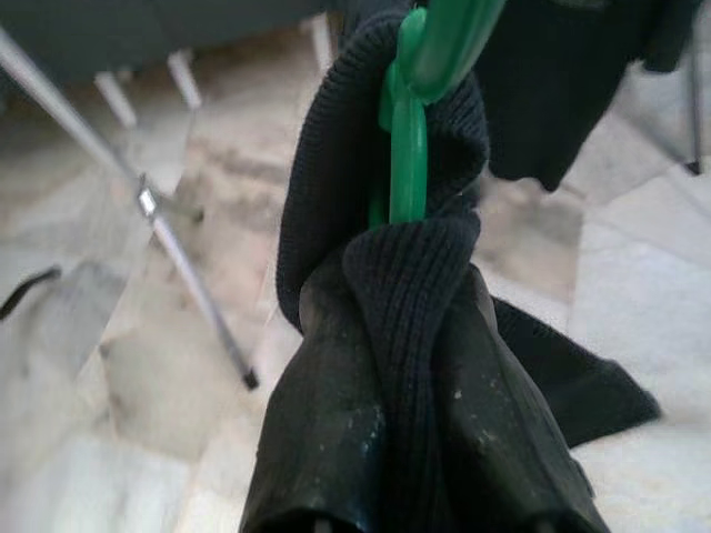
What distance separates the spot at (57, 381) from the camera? 84.1 centimeters
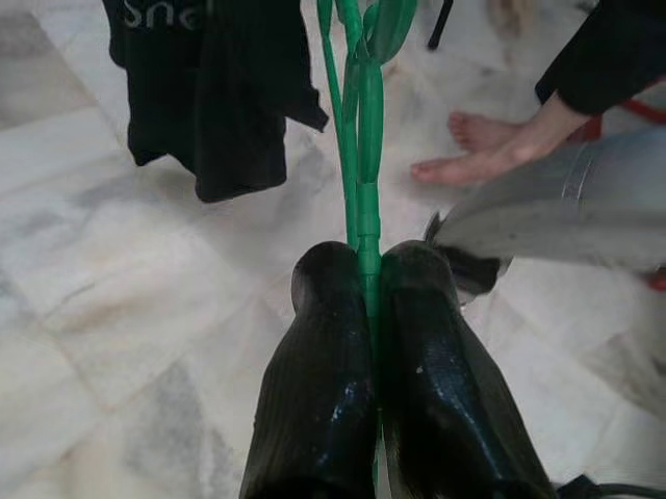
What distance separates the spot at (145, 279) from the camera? 72.7 centimeters
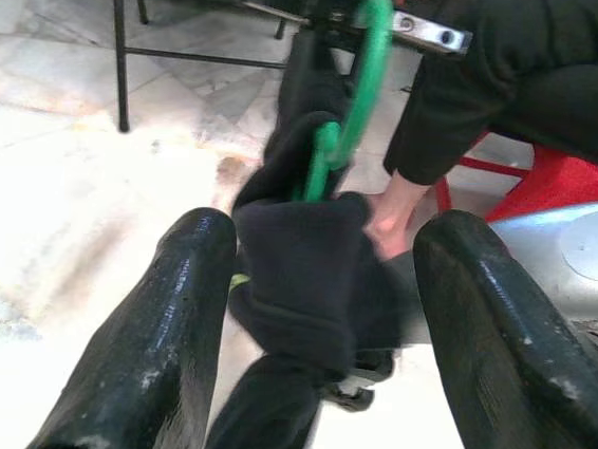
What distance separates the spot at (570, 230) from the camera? 24.4 centimeters
